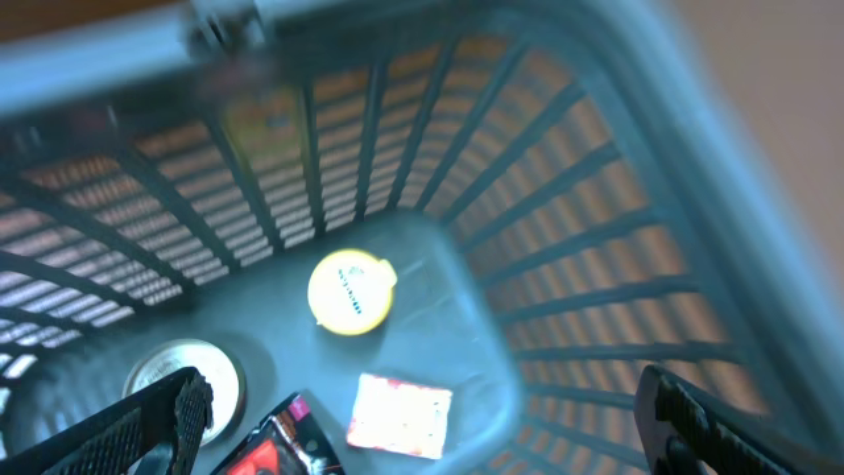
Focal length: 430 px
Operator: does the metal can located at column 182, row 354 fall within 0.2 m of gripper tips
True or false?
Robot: false
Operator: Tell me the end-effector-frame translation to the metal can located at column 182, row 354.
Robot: left by 0.190 m / down by 0.158 m / forward by 0.190 m
